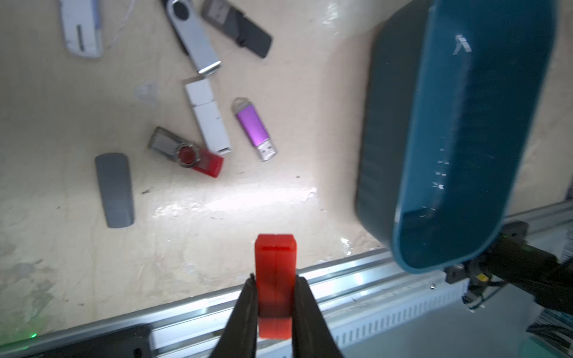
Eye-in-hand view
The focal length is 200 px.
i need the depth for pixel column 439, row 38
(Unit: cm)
20.7 cm

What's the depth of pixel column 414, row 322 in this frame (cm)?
31.7 cm

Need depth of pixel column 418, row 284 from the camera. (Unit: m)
0.298 m

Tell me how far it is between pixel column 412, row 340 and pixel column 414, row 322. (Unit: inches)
1.4 in

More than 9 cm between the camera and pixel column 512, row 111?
yep

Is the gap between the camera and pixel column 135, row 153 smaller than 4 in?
nope

